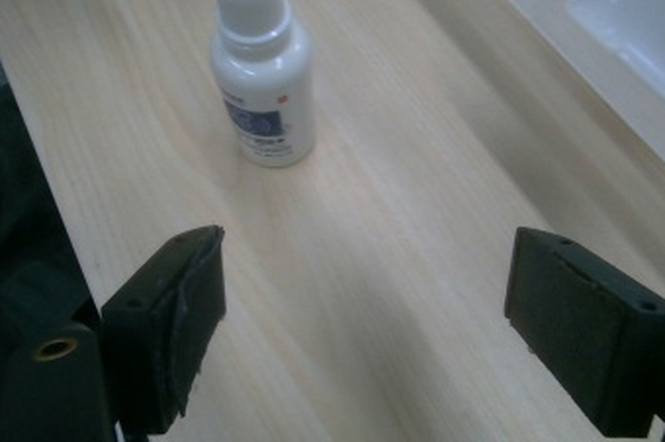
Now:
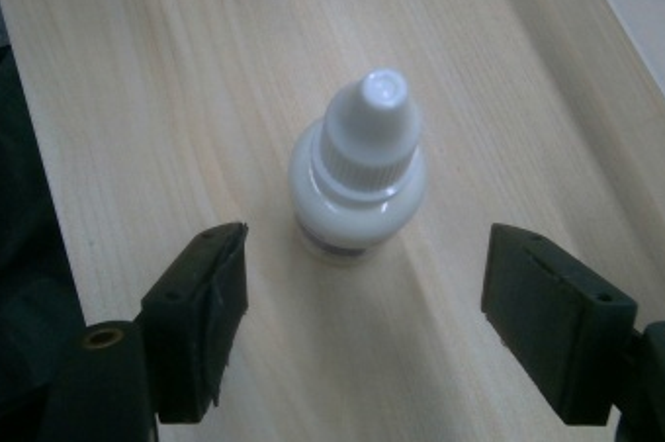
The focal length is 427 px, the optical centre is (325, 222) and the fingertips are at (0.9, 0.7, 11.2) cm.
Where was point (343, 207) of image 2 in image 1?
[247, 60]
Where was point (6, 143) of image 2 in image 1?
out of view
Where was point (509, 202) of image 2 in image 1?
[410, 102]
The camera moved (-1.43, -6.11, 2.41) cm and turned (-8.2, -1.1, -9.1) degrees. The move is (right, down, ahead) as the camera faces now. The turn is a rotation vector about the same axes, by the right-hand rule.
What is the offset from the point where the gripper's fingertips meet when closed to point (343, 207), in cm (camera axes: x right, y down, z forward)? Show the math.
Same point in image 1: (247, 60)
Lens distortion: small
Corrected for the turn = (247, 60) rotated by (8.2, 1.1, 9.1) degrees = (284, -24)
Shift in y = -24 − 207 = -231 px
Pixels from centre = -24 − 222 = -246 px
Depth = (focal length × move down − pixels from centre × move ahead) ÷ shift = (427 × (-6.11) − (-246) × 2.41) ÷ (-231) = (-2608.97 − (-592.86)) ÷ (-231) = -2016.11 ÷ (-231) = 8.7 cm
Right of the camera = (x − centre x) × depth ÷ focal length = (343 − 325) × 8.7 ÷ 427 = 0.4 cm
Down from the camera = (y − centre y) × depth ÷ focal length = (207 − 222) × 8.7 ÷ 427 = -0.3 cm
From the fingertips = (right, down, depth) − fingertips = (0.4, -0.3, 8.7) − (0.9, 0.7, 11.2) = (-0.5, -1.0, -2.5) cm
Would the fingertips close on that exact spot? maybe
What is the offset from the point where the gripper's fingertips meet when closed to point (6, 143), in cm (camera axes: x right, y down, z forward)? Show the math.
Same point in image 1: out of view, so can't triangulate
Depth ≈ 18.7 cm
Right of the camera = (x − centre x) × depth ÷ focal length = (6 − 325) × 18.7 ÷ 427 = -14.0 cm
Down from the camera = (y − centre y) × depth ÷ focal length = (143 − 222) × 18.7 ÷ 427 = -3.5 cm
From the fingertips = (right, down, depth) − fingertips = (-14.0, -3.5, 18.7) − (0.9, 0.7, 11.2) = (-14.9, -4.2, 7.5) cm
Would the fingertips close on that exact spot? no
